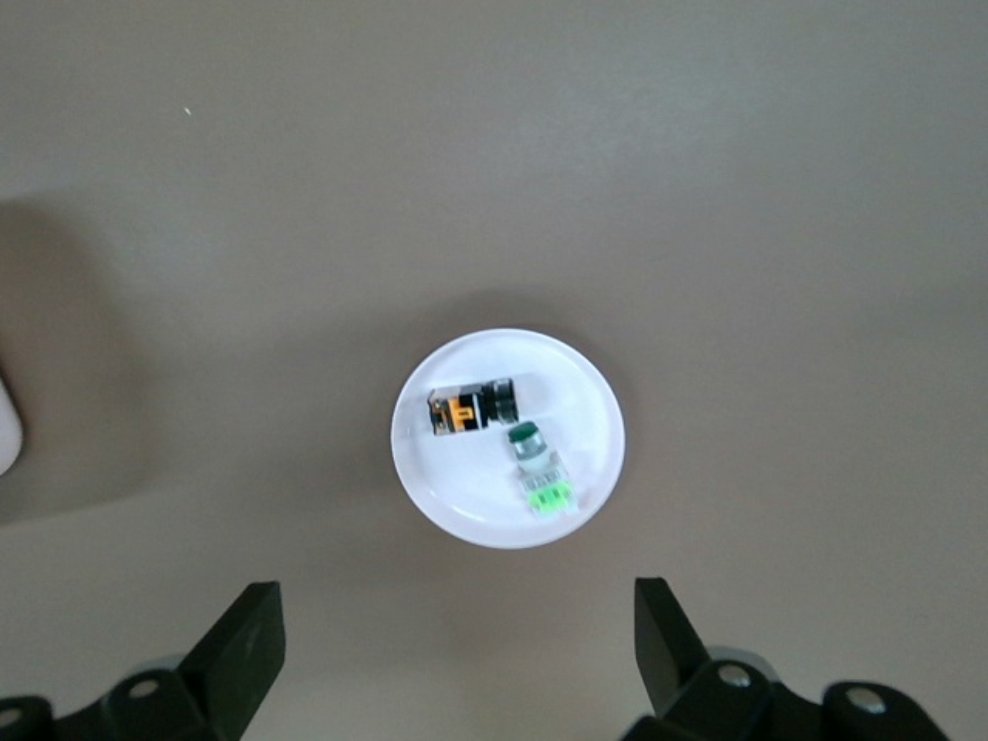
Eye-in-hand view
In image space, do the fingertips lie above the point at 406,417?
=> No.
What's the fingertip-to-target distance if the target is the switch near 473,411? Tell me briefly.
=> About 11.3 inches straight-line.
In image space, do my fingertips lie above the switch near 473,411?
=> No.
